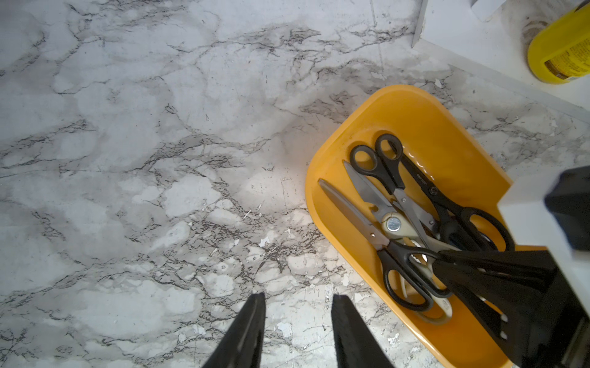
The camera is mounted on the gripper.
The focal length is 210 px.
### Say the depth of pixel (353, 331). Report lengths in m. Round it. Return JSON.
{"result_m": 0.07}

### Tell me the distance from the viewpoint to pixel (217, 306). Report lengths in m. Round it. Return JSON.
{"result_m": 0.22}

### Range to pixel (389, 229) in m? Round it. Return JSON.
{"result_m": 0.23}

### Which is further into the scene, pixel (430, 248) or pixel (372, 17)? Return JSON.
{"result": "pixel (372, 17)"}

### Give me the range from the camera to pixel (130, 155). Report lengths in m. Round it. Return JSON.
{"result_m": 0.22}

